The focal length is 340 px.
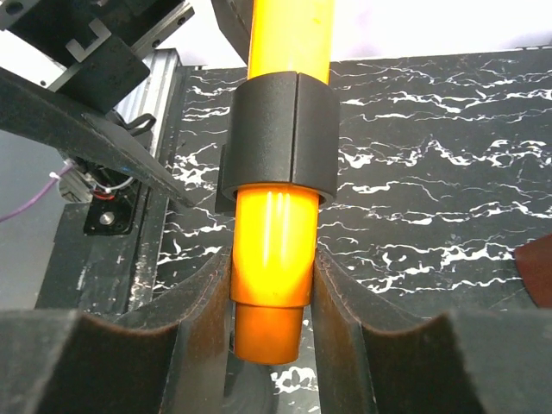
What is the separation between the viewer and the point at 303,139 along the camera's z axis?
119 millimetres

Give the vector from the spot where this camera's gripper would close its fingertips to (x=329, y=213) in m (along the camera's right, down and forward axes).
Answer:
(0.077, -0.015, 0.327)

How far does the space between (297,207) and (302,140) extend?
2.4cm

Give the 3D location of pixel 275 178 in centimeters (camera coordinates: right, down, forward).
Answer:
(0.0, -1.1, 11.5)

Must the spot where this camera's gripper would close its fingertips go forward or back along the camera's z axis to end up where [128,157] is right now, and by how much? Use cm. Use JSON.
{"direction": "forward", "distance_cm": 2.2}

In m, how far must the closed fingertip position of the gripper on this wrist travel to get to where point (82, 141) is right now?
0.102

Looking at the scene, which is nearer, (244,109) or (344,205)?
(244,109)

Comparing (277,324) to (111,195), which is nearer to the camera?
(277,324)

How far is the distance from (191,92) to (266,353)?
1.928ft

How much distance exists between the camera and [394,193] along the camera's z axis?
0.486 metres

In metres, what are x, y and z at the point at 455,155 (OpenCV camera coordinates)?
(0.274, -0.083, 0.512)

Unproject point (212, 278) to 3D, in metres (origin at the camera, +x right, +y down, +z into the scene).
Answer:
(-0.020, 0.021, 0.105)

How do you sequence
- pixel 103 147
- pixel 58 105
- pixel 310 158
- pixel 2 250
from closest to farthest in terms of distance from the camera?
pixel 310 158 → pixel 58 105 → pixel 103 147 → pixel 2 250

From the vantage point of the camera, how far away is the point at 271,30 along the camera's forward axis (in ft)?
0.422

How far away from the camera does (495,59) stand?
2.006ft

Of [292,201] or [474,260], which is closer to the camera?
[292,201]

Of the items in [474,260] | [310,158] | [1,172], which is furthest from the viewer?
[1,172]

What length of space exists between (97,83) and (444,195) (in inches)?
17.84

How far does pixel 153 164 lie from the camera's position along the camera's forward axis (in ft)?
0.637

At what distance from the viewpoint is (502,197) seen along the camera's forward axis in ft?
1.545

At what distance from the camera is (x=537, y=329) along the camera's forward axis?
0.033 meters

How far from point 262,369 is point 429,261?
9.69 inches

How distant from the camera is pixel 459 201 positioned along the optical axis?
1.552 ft

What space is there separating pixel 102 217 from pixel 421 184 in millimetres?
468

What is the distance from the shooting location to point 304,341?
394 mm

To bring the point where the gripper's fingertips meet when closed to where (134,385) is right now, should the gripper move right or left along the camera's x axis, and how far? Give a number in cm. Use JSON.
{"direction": "left", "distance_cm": 1.9}

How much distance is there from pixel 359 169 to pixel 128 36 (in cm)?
38.9
